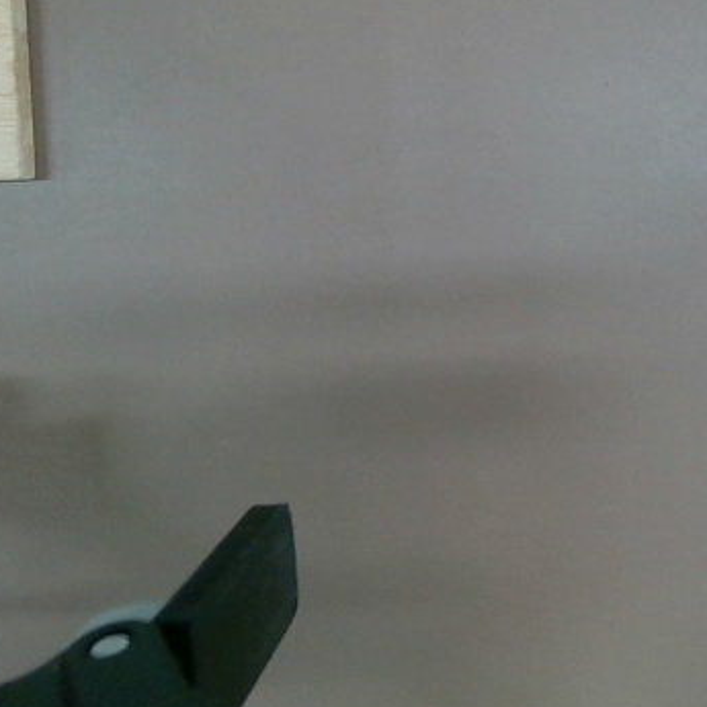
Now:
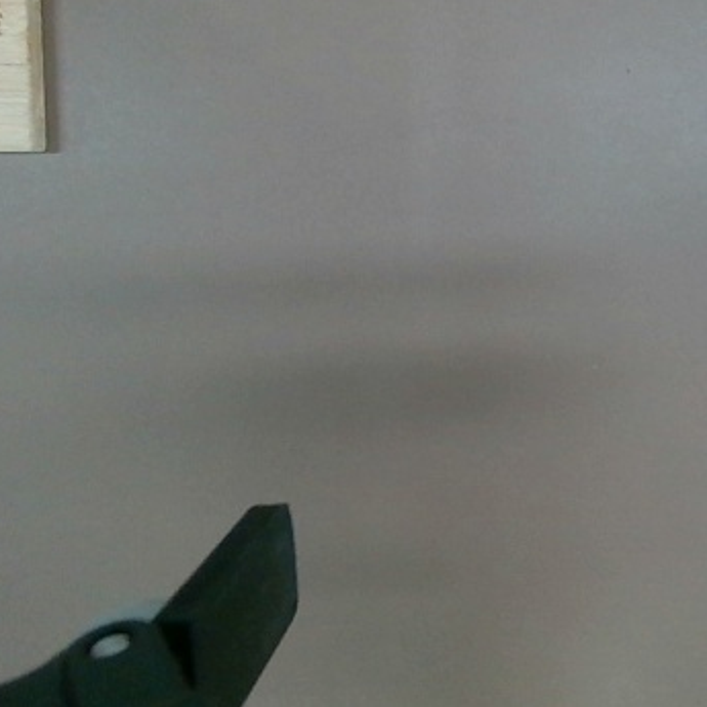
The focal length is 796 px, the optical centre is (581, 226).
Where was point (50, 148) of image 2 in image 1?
[39, 175]
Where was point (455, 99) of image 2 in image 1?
[436, 116]
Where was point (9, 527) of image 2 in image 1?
[5, 552]
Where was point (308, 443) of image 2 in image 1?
[298, 462]
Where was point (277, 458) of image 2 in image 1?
[268, 477]
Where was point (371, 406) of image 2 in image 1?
[360, 424]
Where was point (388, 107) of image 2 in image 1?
[369, 126]
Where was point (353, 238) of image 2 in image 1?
[338, 257]
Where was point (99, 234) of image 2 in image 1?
[88, 259]
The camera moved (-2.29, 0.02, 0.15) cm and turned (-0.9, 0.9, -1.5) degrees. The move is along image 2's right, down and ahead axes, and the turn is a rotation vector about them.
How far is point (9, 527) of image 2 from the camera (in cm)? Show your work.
In image 1: (5, 552)
Lens distortion: too large to triangulate
Estimated depth ≈ 62.2 cm
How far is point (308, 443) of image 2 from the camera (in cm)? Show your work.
In image 1: (298, 462)
Lens distortion: small
Without the rotation = (298, 462) rotated by (0.9, -0.9, 1.5) degrees = (279, 442)
Disparity in x = 279 - 308 = -29 px
Pixels from centre = 279 - 581 = -302 px
Depth = (focal length · move right - pixels from centre · move ahead) / disparity = (796 · (-2.29) - (-302) · 0.15) / (-29) = (-1822.84 - (-45.3)) / (-29) = -1777.54 / (-29) = 61.3 cm
